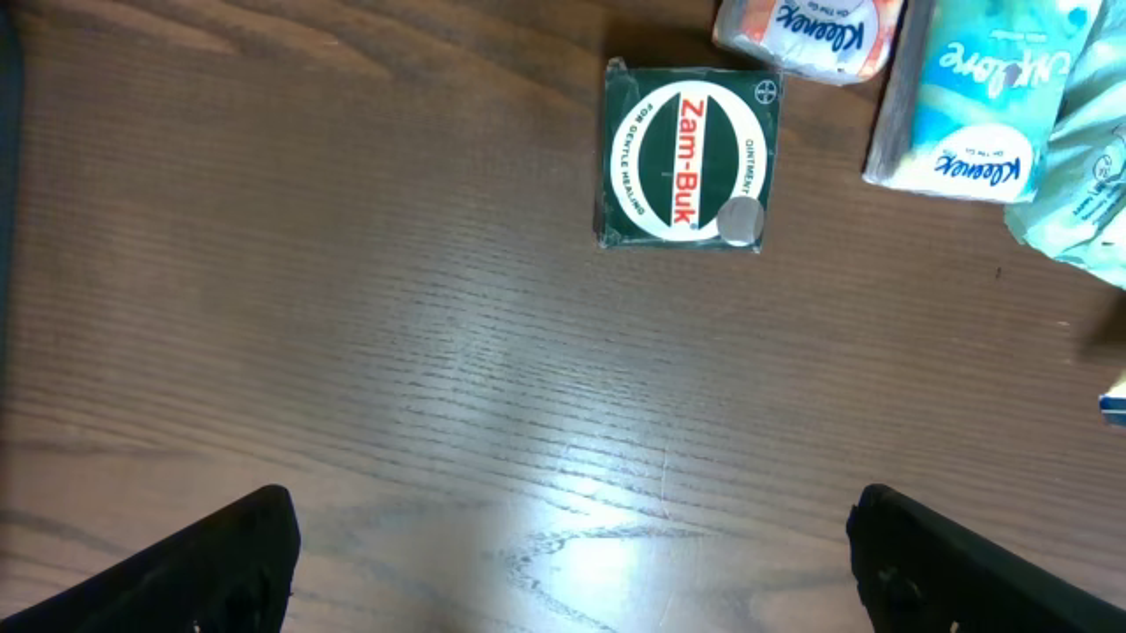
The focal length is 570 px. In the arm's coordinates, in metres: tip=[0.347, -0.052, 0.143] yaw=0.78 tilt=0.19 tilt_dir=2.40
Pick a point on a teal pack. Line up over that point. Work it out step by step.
Teal pack: pixel (1068, 225)
Going straight down, the gripper lands at: (569, 304)
Gap right in the image ≈ 0.177 m
Gap up in the image ≈ 0.038 m
Image right, in the arm's axes = (cos(yaw), sin(yaw)) = (cos(0.78), sin(0.78)) = (0.711, 0.703)
Image up, in the arm's axes = (-sin(yaw), cos(yaw)) = (-0.703, 0.711)
Move = gap right * image right + gap up * image up = 0.177 * (0.711, 0.703) + 0.038 * (-0.703, 0.711) = (0.099, 0.151) m
New position = tip + move = (0.347, -0.052) + (0.099, 0.151) = (0.446, 0.099) m
Distance to move = sqrt(0.099^2 + 0.151^2) = 0.181 m
Lined up already (within 0.02 m)? 0.181 >= 0.02, so no
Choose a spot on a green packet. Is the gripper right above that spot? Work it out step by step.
Green packet: pixel (690, 141)
Going straight down, the gripper lands at: (569, 304)
Gap right in the image ≈ 0.042 m
Gap up in the image ≈ 0.065 m
Image right, in the arm's axes = (cos(yaw), sin(yaw)) = (cos(0.78), sin(0.78)) = (0.711, 0.703)
Image up, in the arm's axes = (-sin(yaw), cos(yaw)) = (-0.703, 0.711)
Move = gap right * image right + gap up * image up = 0.042 * (0.711, 0.703) + 0.065 * (-0.703, 0.711) = (-0.016, 0.076) m
New position = tip + move = (0.347, -0.052) + (-0.016, 0.076) = (0.331, 0.024) m
Distance to move = sqrt((-0.016)^2 + 0.076^2) = 0.078 m
Lined up (within 0.02 m)? 0.078 >= 0.02, so no
